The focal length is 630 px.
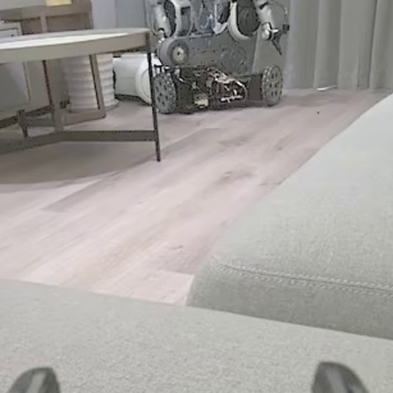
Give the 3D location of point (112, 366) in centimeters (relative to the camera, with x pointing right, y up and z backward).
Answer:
(-5.7, -11.3, -40.9)

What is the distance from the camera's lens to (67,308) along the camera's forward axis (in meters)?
0.523

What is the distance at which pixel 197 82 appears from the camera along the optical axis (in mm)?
3559

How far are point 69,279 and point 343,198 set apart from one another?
34.76 inches

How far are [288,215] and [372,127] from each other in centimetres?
48.7

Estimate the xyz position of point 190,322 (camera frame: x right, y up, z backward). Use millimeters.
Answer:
(-5, -98, -489)

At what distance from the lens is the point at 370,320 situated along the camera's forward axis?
59.9 cm

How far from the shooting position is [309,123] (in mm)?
3066

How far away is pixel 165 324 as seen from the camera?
0.481 meters

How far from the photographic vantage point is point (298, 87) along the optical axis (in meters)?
4.028

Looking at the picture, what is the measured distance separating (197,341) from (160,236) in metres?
1.312

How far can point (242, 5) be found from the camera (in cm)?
357.8

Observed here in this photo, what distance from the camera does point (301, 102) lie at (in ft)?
11.836

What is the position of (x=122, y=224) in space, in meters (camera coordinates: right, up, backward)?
(-0.218, -0.084, -1.858)

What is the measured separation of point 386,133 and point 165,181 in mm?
1273

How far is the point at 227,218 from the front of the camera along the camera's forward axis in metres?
1.849
